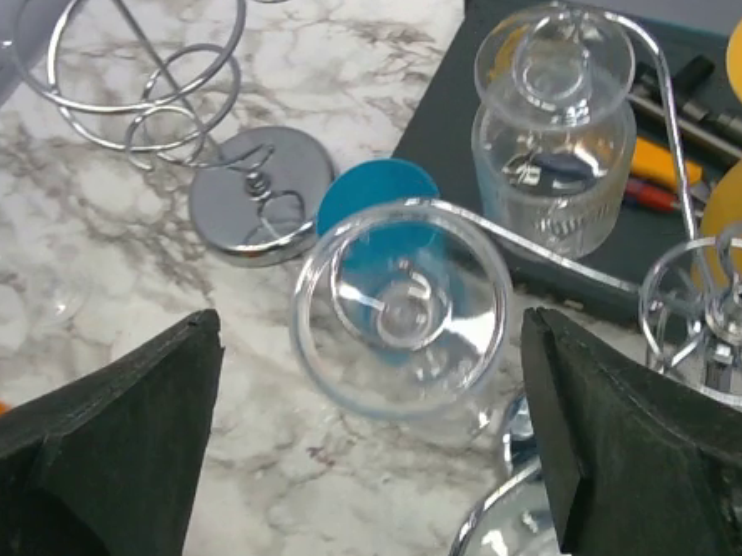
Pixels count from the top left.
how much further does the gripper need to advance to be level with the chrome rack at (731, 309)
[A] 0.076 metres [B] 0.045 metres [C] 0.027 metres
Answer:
[C] 0.027 metres
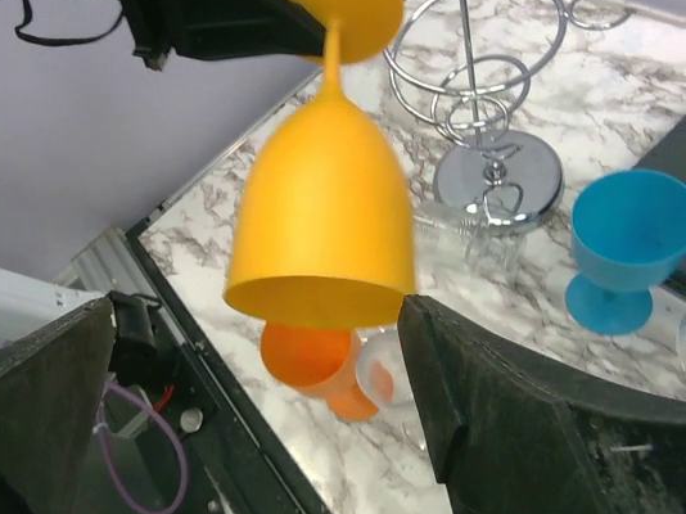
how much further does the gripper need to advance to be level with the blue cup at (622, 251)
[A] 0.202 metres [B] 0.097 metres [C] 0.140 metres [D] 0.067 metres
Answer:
[A] 0.202 metres
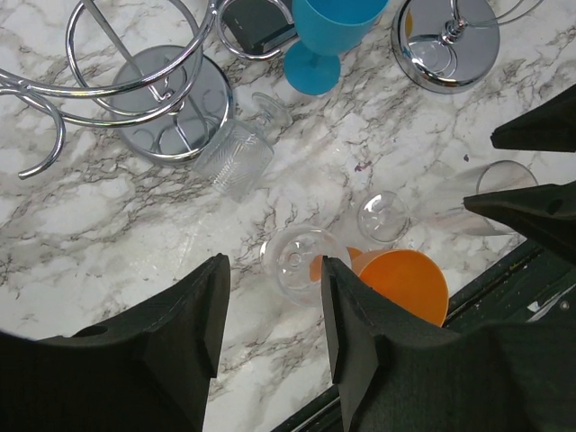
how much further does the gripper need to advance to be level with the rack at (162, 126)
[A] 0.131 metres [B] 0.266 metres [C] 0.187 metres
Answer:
[B] 0.266 metres
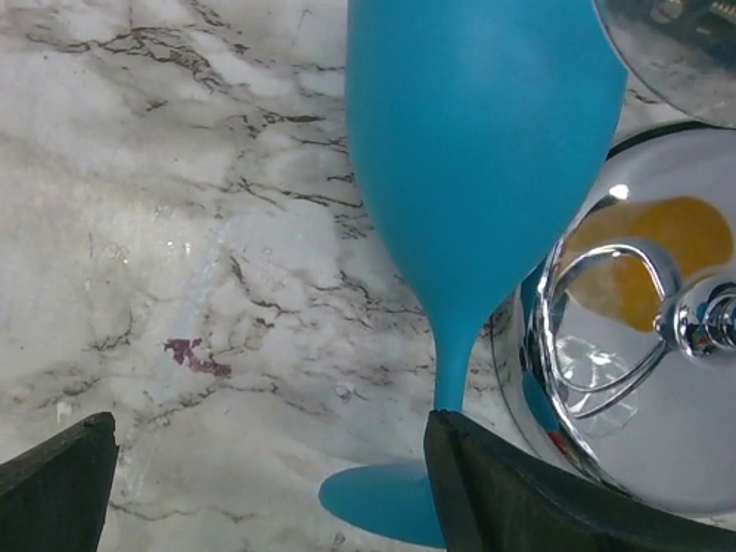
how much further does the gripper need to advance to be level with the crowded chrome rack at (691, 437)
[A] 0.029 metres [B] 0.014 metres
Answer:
[A] 0.029 metres
